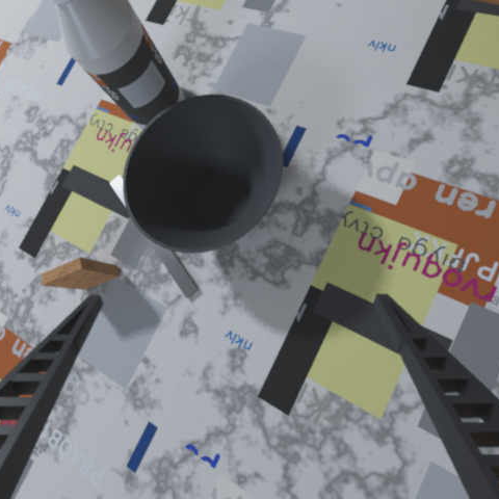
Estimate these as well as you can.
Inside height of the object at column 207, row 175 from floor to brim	64 millimetres
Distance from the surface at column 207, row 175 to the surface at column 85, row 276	145 millimetres
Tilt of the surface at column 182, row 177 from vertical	32 deg
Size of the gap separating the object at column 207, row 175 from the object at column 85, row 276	63 millimetres
